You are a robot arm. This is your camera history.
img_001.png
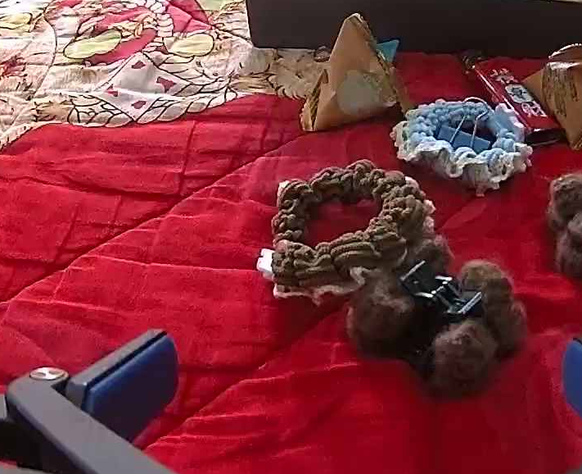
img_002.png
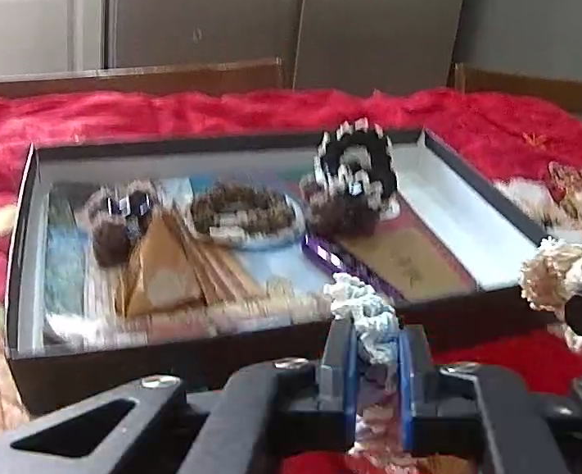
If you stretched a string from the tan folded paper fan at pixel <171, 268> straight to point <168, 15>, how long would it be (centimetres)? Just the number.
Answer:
115.6
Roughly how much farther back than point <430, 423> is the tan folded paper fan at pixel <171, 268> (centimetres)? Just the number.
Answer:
22.6
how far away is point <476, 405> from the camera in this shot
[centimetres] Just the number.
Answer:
9.4
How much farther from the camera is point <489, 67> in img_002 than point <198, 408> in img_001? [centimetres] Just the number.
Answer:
135.6
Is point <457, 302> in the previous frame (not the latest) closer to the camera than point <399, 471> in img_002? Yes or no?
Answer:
Yes
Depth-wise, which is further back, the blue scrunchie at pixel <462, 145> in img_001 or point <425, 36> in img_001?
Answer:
point <425, 36> in img_001
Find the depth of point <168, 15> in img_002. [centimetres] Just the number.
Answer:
132.6
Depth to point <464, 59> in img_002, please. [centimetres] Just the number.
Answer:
165.5
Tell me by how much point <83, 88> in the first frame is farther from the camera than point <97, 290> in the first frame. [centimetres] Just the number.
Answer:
10.2
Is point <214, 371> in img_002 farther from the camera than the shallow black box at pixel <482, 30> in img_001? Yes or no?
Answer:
No
